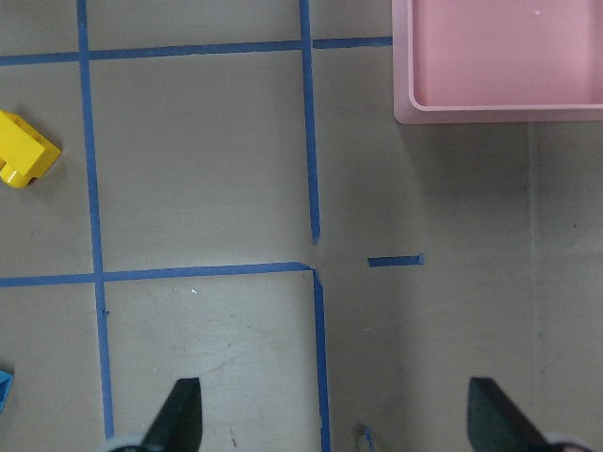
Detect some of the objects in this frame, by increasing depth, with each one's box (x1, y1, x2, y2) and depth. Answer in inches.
1. yellow plastic block: [0, 111, 61, 188]; 17.4 in
2. pink plastic bin: [392, 0, 603, 123]; 18.5 in
3. blue plastic block: [0, 371, 13, 412]; 18.7 in

